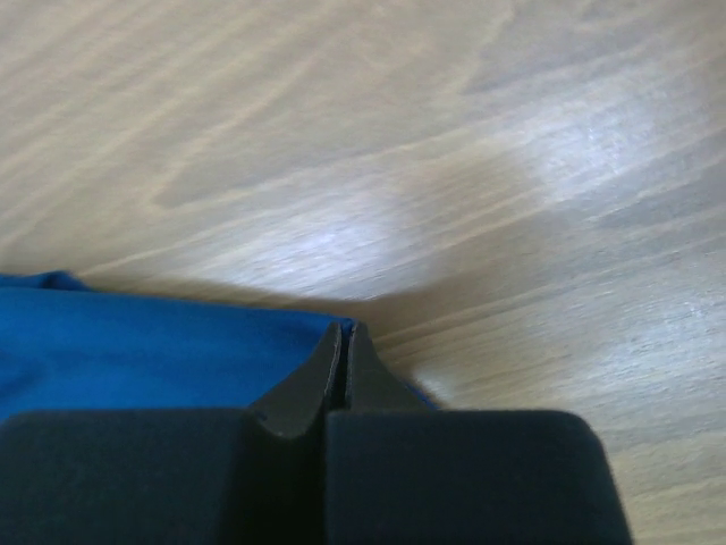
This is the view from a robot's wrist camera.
[request] Distance of the surface at (564, 336) from the lens? Use cm.
[reply] I'd estimate 15.5cm.
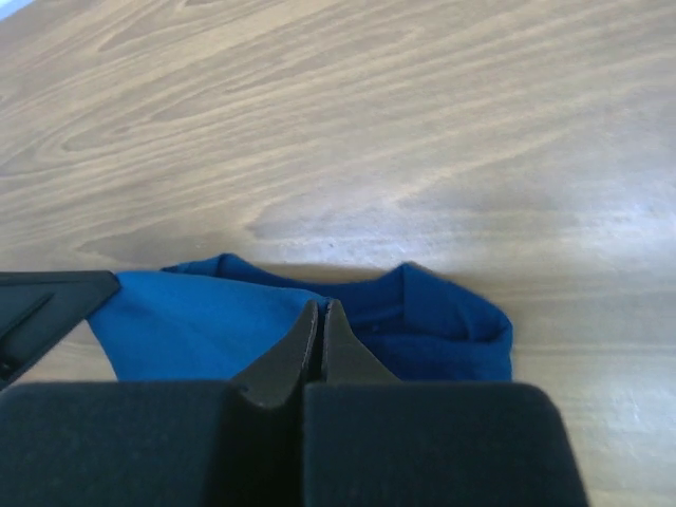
[request] Distance of the surface at (568, 160) from the lens? Use cm.
[reply] I'd estimate 20.3cm.
